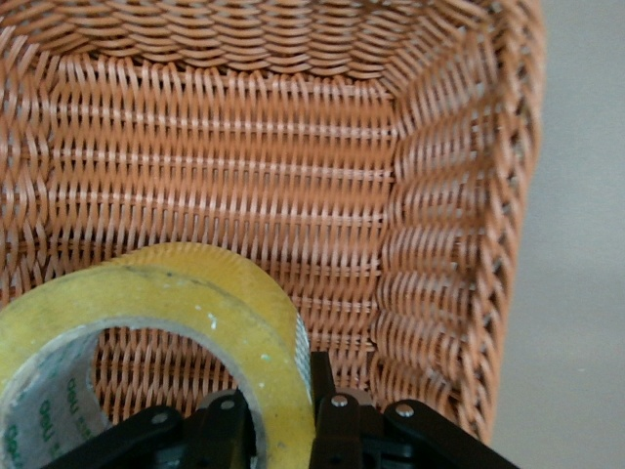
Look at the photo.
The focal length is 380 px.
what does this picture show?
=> a roll of yellow tape by a robot gripper, seen over a brown woven basket on a grey surface.
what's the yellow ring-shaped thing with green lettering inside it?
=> a roll of tape
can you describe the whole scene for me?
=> a brown woven basket fills most of the view, with a plain grey surface along the right side. a big roll of yellowish tape is at the lower left, next to black gripper parts at the bottom edge. apart from the tape, the part of the basket in view looks empty.
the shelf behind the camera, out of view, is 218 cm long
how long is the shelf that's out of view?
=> 218 cm
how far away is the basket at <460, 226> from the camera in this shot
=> Roughly 14.7 centimeters from the viewpoint.
